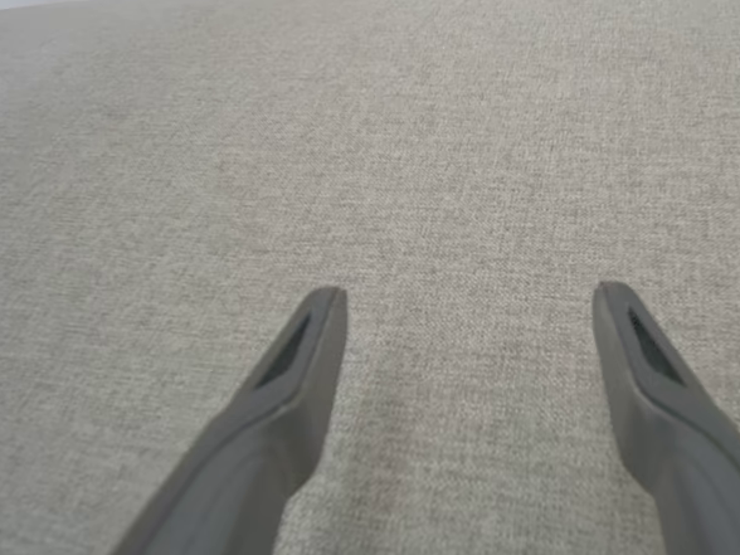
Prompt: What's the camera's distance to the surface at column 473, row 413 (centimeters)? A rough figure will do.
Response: 12 cm

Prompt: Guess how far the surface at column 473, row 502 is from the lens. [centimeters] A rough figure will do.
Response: 11 cm

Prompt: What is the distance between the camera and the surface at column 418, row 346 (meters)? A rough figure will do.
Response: 0.14 m

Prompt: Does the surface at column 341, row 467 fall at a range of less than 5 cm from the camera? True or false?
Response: false

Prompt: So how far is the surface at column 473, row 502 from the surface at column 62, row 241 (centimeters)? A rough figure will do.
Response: 15 cm

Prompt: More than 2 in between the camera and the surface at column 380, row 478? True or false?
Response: true

